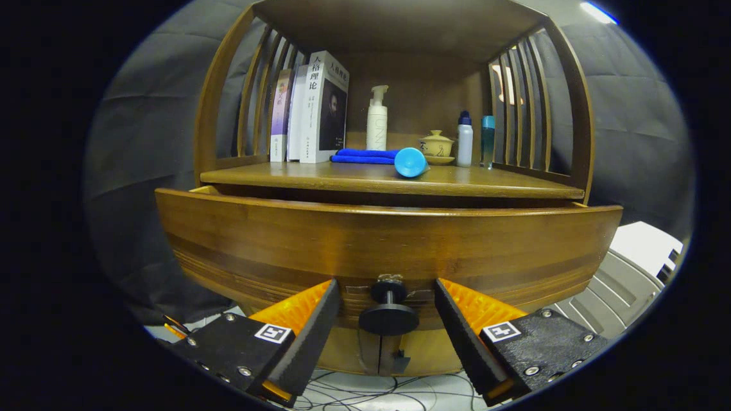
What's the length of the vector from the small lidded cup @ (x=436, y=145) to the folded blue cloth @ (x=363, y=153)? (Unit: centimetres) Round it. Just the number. 15
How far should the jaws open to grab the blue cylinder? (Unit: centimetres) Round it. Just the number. 3
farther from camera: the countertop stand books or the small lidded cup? small lidded cup
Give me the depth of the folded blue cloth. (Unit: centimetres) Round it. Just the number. 39
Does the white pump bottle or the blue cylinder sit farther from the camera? white pump bottle
